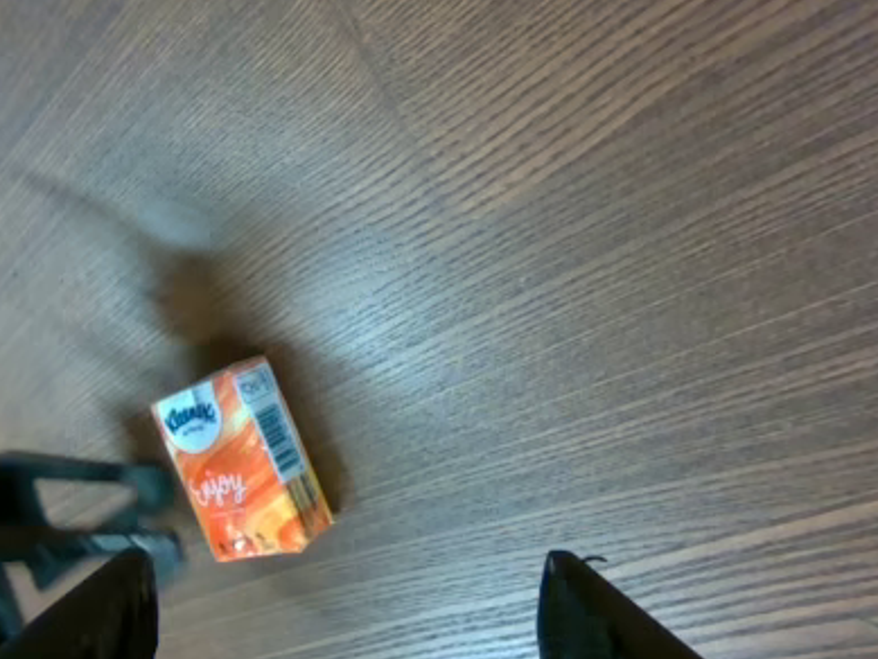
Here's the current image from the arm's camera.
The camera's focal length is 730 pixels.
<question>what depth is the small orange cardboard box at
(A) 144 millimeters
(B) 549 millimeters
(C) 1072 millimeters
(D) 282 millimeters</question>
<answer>D</answer>
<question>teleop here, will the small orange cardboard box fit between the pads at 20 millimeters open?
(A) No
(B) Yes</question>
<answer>A</answer>
